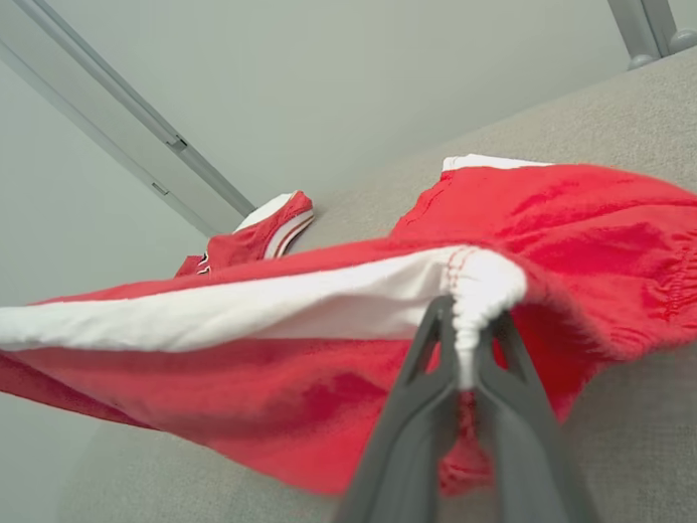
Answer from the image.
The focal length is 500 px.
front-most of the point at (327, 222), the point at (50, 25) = the point at (327, 222)
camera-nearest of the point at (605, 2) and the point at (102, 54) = the point at (605, 2)
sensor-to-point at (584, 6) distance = 60.5 cm
